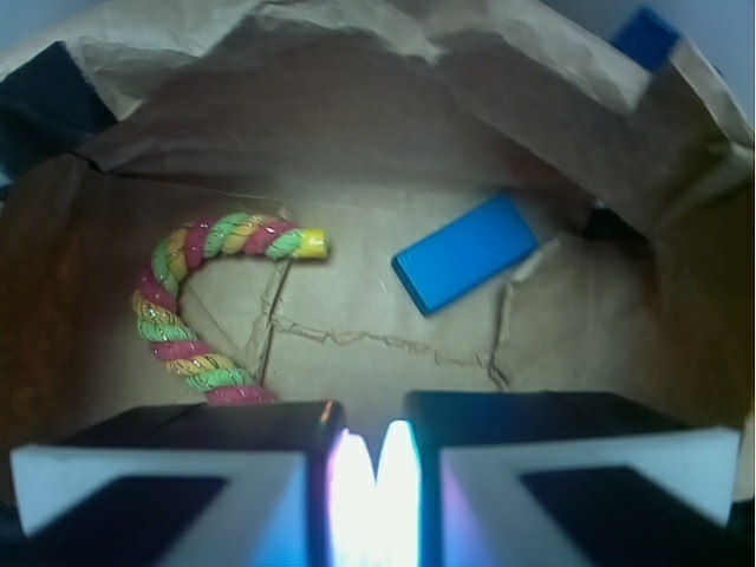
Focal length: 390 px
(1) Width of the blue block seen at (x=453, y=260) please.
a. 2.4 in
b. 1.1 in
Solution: b
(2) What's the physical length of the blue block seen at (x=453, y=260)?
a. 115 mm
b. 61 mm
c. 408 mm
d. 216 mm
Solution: b
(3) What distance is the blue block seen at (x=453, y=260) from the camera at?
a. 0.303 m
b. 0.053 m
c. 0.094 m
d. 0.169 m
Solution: d
